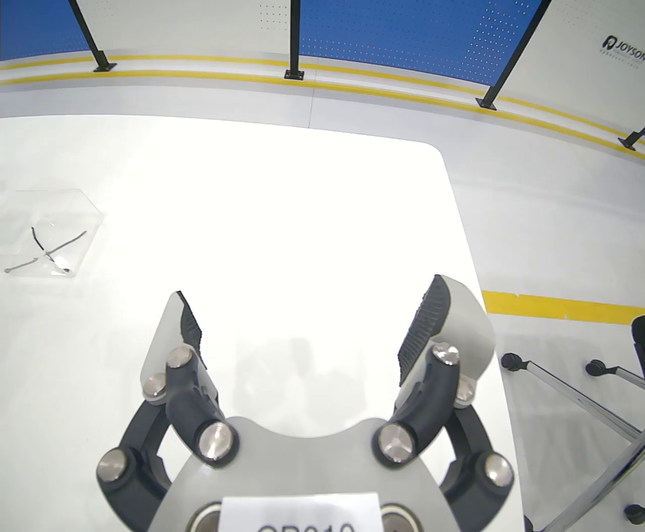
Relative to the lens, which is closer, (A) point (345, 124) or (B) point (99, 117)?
(B) point (99, 117)

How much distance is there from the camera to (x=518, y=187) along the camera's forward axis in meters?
1.376

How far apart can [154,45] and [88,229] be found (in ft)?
6.891

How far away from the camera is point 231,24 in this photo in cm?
147.8

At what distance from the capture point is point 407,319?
0.825ft

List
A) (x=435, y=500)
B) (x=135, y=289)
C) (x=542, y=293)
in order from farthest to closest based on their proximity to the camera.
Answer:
(x=542, y=293) → (x=135, y=289) → (x=435, y=500)

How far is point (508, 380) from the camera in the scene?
2.577 feet

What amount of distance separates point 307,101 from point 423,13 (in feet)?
2.874

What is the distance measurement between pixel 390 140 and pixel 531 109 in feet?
7.933

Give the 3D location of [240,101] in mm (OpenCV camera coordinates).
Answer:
(-451, -1032, 1521)

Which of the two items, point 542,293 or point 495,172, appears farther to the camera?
point 495,172

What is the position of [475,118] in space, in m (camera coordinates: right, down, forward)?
(1.232, -1.080, 1.715)

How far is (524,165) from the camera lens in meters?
1.492

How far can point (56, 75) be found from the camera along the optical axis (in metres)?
1.516

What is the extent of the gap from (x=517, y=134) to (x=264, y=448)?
2441mm

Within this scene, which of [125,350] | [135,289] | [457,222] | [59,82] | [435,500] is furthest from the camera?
[59,82]

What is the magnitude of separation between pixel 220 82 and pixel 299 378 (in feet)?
6.577

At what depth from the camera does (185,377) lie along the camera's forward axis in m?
0.076

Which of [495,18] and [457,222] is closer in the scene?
[457,222]

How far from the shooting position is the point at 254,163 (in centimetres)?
35.6

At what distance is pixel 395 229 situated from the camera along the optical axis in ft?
1.018

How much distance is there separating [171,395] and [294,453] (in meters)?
0.040

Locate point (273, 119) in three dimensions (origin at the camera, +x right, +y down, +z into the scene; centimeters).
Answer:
(-23.0, -87.2, 146.0)
